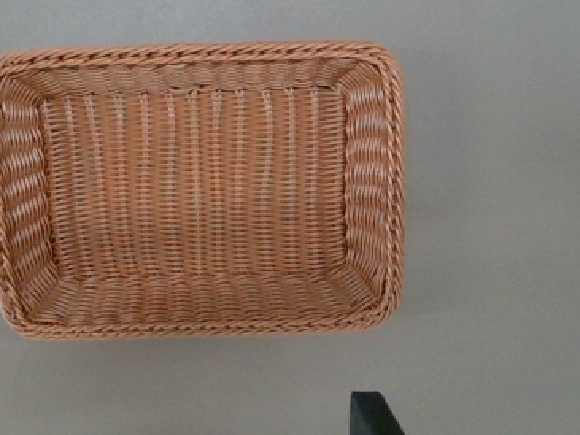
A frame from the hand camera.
Q1. In this picture, how far from the camera is pixel (x=239, y=183)? Use mm.
A1. 563

Q2. In this picture, how far from the camera is the brown basket seen at (x=11, y=183)? Use mm.
A2. 489

Q3. In this picture, how far from the camera is pixel (x=94, y=251)? Use mm.
A3. 557

Q4. In this picture, how far from the camera is pixel (x=483, y=119)? Use mm.
A4. 586

Q5. In this picture, how far from the camera is pixel (x=274, y=230)? Use mm.
A5. 578

Q6. In this picture, how far from the camera is pixel (x=501, y=145)? Use mm.
A6. 594

Q7. Estimate depth: pixel (x=315, y=119). Use mm.
A7. 561

